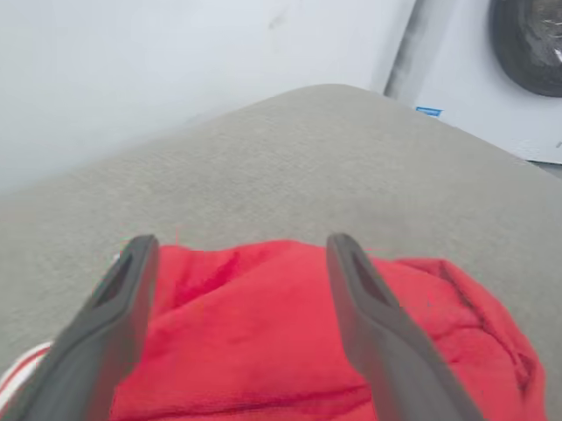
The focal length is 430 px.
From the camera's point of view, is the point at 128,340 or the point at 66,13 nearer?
the point at 128,340

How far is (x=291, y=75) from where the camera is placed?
2.253 feet

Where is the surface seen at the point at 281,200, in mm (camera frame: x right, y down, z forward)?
(0, -9, 390)

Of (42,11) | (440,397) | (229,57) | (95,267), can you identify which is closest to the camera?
(440,397)

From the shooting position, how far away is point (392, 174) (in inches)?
17.90

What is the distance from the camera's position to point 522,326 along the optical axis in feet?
1.010

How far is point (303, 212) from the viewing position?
378 mm

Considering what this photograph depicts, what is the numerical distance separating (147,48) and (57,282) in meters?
0.324

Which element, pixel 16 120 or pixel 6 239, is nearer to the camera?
pixel 6 239

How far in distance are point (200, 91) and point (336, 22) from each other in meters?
0.268

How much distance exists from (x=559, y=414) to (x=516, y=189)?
0.272 metres

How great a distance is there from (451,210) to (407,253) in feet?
0.306

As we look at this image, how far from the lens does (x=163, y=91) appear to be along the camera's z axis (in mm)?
541

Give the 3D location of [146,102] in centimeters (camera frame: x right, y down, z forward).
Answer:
(-17.0, -13.6, 53.4)

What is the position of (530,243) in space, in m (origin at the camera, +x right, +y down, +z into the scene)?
(0.223, 0.029, 0.392)

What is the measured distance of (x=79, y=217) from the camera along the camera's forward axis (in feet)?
1.108

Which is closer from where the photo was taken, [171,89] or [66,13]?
[66,13]

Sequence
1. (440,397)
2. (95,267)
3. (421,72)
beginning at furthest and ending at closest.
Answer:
1. (421,72)
2. (95,267)
3. (440,397)

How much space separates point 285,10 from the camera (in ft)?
2.004

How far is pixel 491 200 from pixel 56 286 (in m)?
0.403

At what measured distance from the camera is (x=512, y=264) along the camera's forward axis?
0.363 m

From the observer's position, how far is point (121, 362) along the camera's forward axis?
8.1 cm

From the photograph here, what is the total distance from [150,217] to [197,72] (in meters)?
0.289
